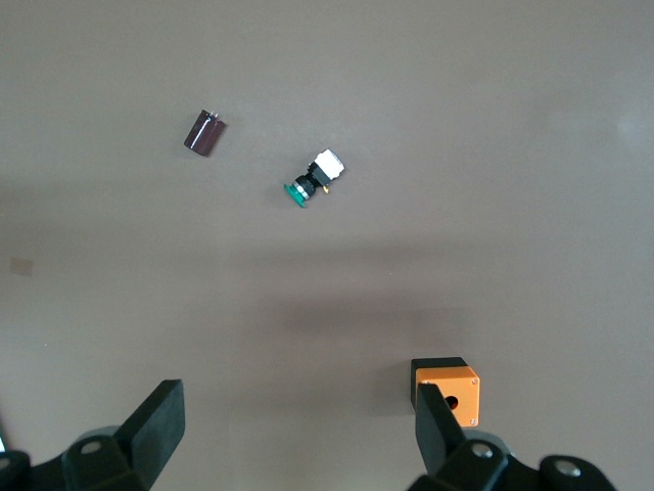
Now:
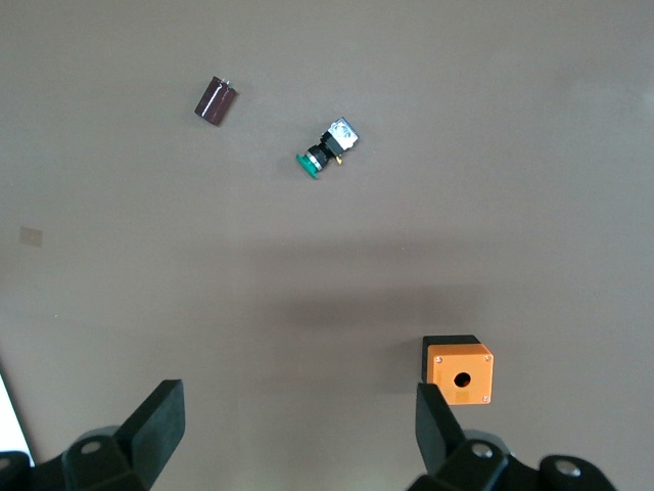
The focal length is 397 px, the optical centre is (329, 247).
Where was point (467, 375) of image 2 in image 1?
[455, 399]
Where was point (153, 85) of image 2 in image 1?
[143, 117]
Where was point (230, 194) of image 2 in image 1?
[219, 223]
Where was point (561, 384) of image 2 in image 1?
[548, 403]
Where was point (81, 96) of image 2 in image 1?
[71, 129]
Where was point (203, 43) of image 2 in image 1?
[192, 77]
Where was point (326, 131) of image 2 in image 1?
[313, 161]
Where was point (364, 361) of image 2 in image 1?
[354, 385]
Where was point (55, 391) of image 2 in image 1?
[45, 420]
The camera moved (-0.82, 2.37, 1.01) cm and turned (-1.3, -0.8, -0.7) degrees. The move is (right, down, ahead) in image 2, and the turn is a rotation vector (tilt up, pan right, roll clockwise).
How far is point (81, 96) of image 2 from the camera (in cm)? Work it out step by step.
Match in image 1: (71, 129)
Lens distortion: small
Corrected for the turn = (71, 129) rotated by (1.3, 0.8, 0.7) degrees = (79, 117)
Shift in y = 117 − 96 = 21 px
Pixels from centre = 117 − 247 = -130 px
Depth = (focal length × move down − pixels from centre × move ahead) / shift = (397 × 2.37 − (-130) × 1.01) / 21 = (940.89 − (-131.3)) / 21 = 1072.19 / 21 = 51.1 cm
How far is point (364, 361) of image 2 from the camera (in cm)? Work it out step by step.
Match in image 1: (354, 385)
Lens distortion: small
Corrected for the turn = (354, 385) rotated by (1.3, 0.8, 0.7) degrees = (358, 375)
Shift in y = 375 − 361 = 14 px
Pixels from centre = 375 − 247 = 128 px
Depth = (focal length × move down − pixels from centre × move ahead) / shift = (397 × 2.37 − 128 × 1.01) / 14 = (940.89 − 129.28) / 14 = 811.61 / 14 = 58.0 cm
